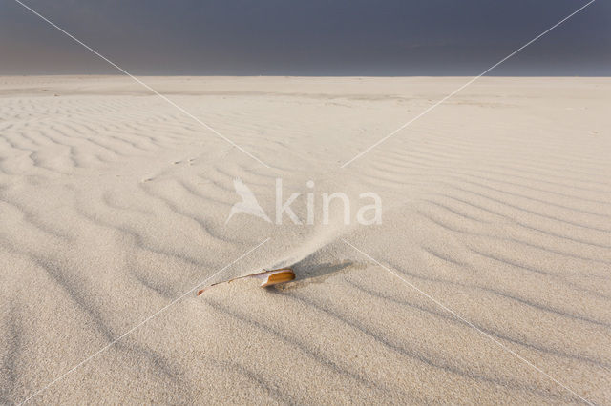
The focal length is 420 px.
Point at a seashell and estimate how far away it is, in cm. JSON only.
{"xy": [263, 276], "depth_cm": 55.7}
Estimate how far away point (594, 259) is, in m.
0.605
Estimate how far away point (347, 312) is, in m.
0.506
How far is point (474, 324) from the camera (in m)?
0.484
